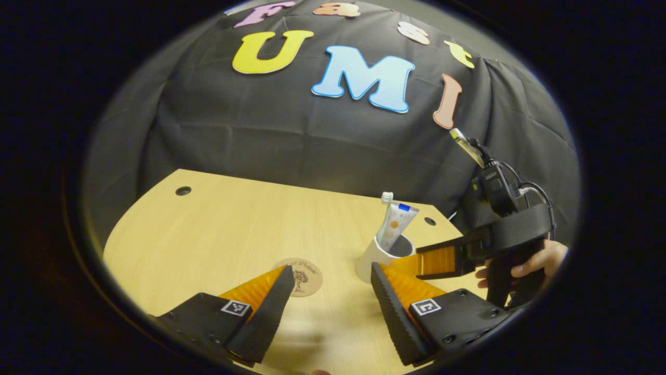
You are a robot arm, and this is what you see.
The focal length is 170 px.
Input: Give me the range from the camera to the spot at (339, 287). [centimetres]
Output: 27.6 centimeters
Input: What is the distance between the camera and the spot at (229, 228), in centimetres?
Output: 34.0 centimeters
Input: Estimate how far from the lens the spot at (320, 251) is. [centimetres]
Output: 35.9 centimeters
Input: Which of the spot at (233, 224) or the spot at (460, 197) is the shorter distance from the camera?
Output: the spot at (233, 224)
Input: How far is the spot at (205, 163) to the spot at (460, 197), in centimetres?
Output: 158.1 centimeters
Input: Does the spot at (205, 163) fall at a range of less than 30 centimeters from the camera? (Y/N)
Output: N
